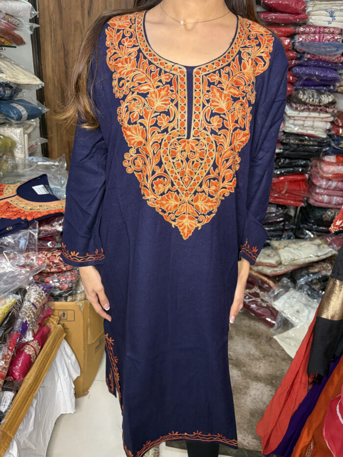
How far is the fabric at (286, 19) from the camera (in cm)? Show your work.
Edges: (259, 16), (307, 18)
True span ≈ 26.5 cm
Span in pixels = √((307 − 259)² + (18 − 16)²) = 48 px
Focal length ≈ 340 px
Depth = focal length × true span ÷ span in pixels = 340 × 26.5 ÷ 48 = 187.7 cm
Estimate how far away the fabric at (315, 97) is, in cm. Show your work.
Edges: (291, 95), (335, 100)
True span ≈ 26.4 cm
Span in pixels = √((335 − 291)² + (100 − 95)²) = 44 px
Depth = focal length × true span ÷ span in pixels = 340 × 26.4 ÷ 44 = 204.0 cm
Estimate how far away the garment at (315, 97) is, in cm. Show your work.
Edges: (290, 96), (335, 101)
True span ≈ 26.6 cm
Span in pixels = √((335 − 290)² + (101 − 96)²) = 45 px
Depth = focal length × true span ÷ span in pixels = 340 × 26.6 ÷ 45 = 201.0 cm
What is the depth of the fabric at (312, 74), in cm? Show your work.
Edges: (291, 72), (340, 76)
True span ≈ 28.1 cm
Span in pixels = √((340 − 291)² + (76 − 72)²) = 49 px
Depth = focal length × true span ÷ span in pixels = 340 × 28.1 ÷ 49 = 195.0 cm
